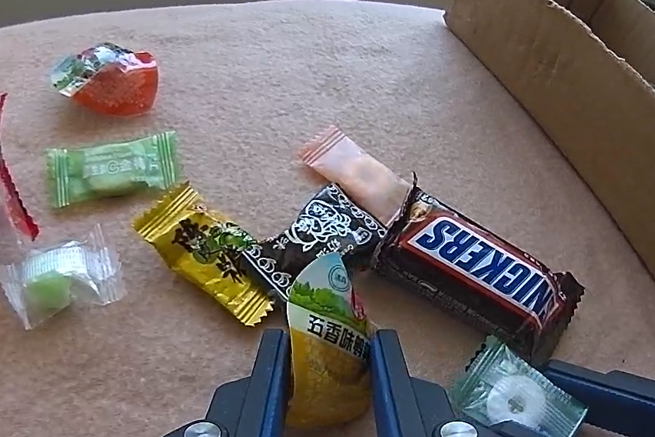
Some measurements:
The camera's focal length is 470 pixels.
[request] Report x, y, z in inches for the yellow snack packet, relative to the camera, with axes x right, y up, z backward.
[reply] (0.0, -1.4, -4.4)
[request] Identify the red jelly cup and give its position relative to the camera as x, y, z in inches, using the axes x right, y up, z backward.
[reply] (-3.3, 2.1, -6.3)
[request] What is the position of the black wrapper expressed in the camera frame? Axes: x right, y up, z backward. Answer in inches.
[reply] (-0.1, -0.2, -5.8)
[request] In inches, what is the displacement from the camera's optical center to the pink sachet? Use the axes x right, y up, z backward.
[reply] (0.3, 0.8, -6.9)
